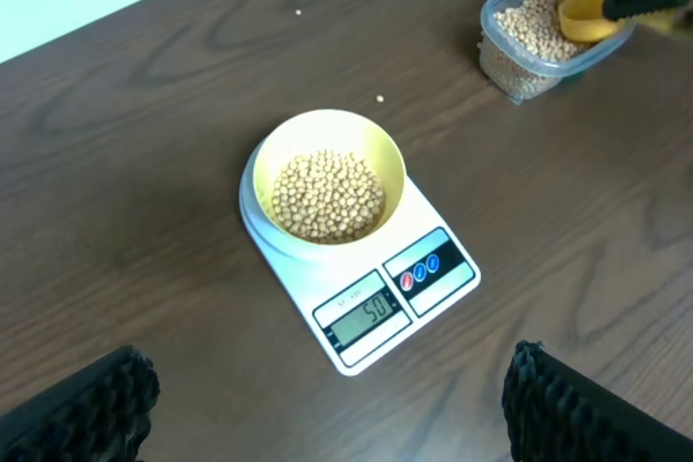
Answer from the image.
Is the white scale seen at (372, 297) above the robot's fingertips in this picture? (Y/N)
Y

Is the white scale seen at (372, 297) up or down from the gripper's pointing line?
Down

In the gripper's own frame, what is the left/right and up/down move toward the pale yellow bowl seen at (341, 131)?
Right: 0.5 centimetres, down: 2.7 centimetres

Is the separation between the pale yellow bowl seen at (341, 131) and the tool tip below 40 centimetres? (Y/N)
Y

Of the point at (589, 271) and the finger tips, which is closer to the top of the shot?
The point at (589, 271)

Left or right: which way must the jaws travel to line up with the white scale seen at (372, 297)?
Right

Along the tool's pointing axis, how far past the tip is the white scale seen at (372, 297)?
Roughly 23.7 centimetres

